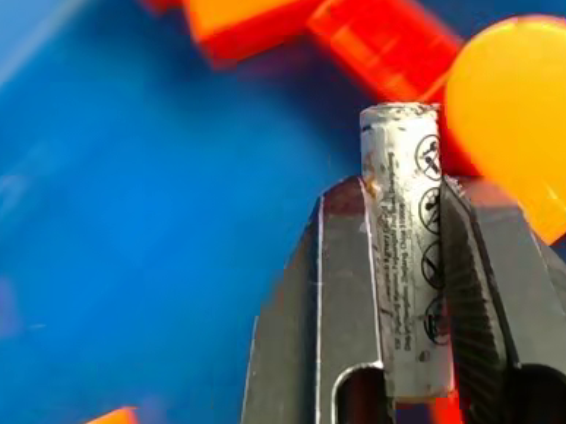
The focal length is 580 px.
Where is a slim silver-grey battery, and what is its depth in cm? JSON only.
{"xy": [400, 144], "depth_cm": 9.5}
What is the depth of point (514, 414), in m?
0.061
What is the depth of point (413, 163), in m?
0.094
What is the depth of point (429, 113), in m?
0.099
